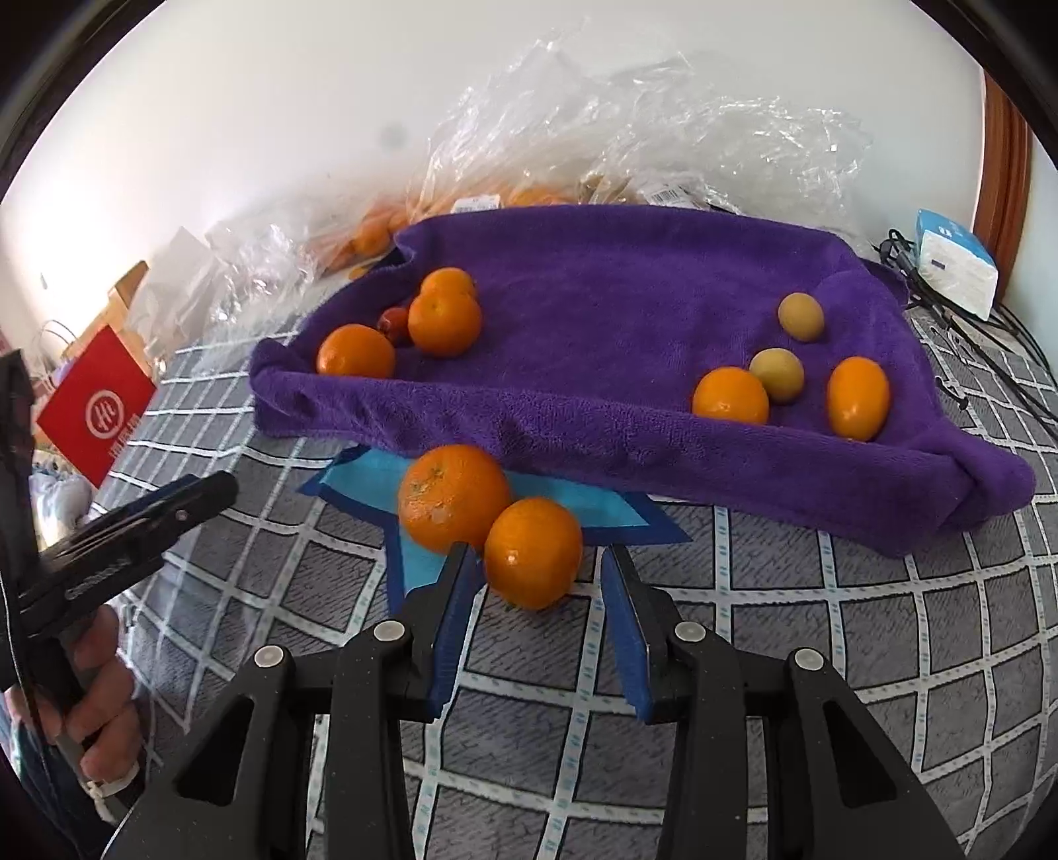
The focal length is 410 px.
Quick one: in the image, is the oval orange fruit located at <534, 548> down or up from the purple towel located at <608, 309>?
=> down
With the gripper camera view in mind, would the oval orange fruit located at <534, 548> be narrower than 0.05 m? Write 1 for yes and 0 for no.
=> 1
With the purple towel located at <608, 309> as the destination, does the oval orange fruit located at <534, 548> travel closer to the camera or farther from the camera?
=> farther
